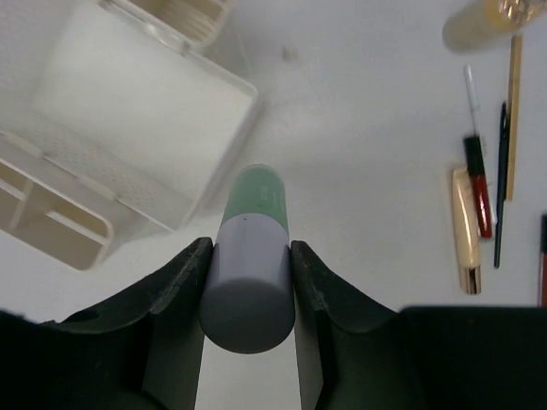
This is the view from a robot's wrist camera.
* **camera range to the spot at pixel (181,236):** 14.7 inches
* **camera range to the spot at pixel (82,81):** 13.6 inches
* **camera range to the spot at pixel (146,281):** 3.8 inches
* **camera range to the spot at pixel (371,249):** 14.6 inches
